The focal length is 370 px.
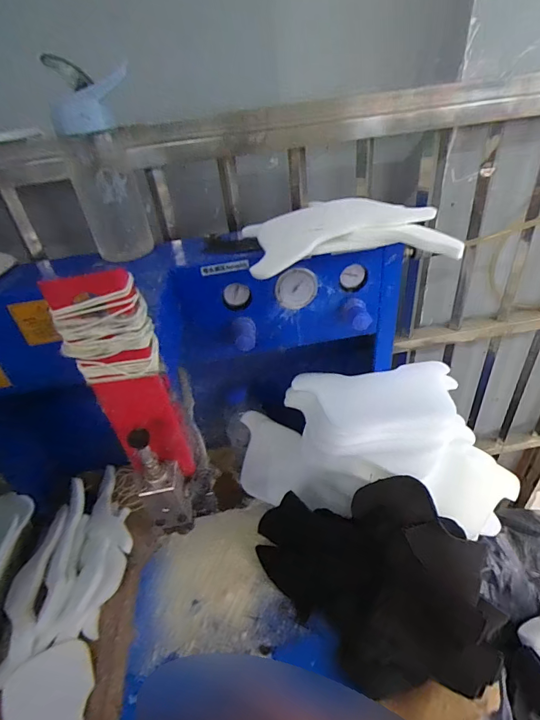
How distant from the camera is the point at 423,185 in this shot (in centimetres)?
57.6

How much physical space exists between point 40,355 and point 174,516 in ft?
1.156

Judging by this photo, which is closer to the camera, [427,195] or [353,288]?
[353,288]

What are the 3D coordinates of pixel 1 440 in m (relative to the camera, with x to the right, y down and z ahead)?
(-0.510, 0.153, 0.699)

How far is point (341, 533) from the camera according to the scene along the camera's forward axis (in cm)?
50.9

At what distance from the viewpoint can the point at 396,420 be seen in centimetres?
52.9

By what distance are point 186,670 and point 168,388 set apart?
416 mm

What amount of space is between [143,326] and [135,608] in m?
0.497

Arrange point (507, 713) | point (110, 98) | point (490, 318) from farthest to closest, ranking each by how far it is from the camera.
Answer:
point (490, 318), point (507, 713), point (110, 98)

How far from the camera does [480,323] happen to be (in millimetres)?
760

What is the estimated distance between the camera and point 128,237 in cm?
47.1

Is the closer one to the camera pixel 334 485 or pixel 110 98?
pixel 110 98

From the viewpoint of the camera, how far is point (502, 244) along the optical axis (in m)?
0.696

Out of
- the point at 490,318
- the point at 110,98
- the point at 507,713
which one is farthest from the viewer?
the point at 490,318

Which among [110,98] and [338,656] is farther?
[338,656]

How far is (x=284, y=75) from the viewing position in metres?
0.619

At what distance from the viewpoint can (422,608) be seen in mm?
459

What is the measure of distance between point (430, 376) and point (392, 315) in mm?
126

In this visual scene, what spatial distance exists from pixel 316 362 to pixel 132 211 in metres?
0.421

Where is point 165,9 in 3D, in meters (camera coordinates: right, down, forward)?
(-0.138, -0.462, 0.486)

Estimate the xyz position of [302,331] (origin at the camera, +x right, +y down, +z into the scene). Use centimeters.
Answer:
(4.7, -4.2, 54.2)

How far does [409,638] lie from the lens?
45.8 cm

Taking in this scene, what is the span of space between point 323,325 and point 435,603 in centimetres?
38.3
